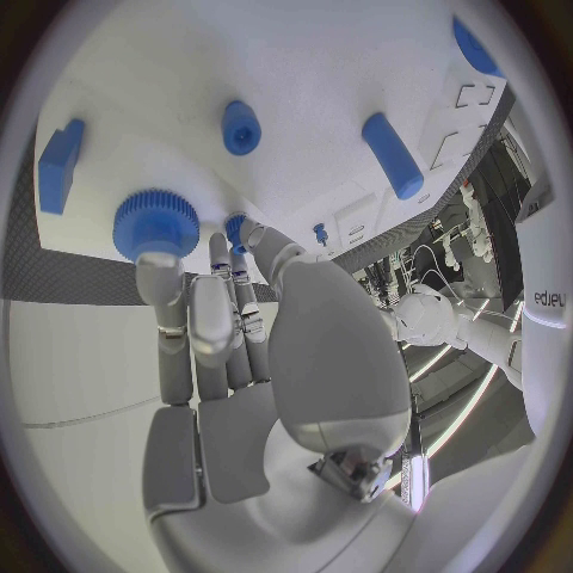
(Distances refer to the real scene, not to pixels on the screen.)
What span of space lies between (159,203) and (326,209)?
0.15m

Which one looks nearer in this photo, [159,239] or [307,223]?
[159,239]

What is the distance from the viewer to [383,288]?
716 millimetres

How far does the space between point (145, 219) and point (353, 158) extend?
136 mm

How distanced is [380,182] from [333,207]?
54mm

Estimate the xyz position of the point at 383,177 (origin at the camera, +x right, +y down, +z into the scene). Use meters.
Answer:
(0.101, -0.086, 0.126)

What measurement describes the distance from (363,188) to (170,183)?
163mm

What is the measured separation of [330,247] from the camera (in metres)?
0.25

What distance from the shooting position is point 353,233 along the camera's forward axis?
0.22 metres

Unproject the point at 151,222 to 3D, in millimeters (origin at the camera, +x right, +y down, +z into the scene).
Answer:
(-77, -30, 75)

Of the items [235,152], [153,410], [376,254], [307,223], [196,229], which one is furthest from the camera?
[153,410]

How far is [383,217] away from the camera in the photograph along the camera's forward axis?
0.21 metres

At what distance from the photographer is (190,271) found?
17.5 centimetres

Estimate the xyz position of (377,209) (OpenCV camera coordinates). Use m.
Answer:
(0.126, -0.080, 0.179)

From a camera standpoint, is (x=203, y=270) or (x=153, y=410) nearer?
(x=203, y=270)

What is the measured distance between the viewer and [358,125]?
0.07 meters

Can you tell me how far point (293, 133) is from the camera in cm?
6.8

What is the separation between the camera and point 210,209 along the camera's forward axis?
0.347ft

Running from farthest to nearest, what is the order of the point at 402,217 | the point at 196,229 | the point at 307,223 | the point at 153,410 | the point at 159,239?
the point at 153,410, the point at 402,217, the point at 307,223, the point at 196,229, the point at 159,239

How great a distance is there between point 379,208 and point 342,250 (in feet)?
0.39

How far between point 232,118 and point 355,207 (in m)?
0.16

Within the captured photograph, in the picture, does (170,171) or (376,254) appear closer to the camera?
(170,171)

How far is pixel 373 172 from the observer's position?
0.389 feet
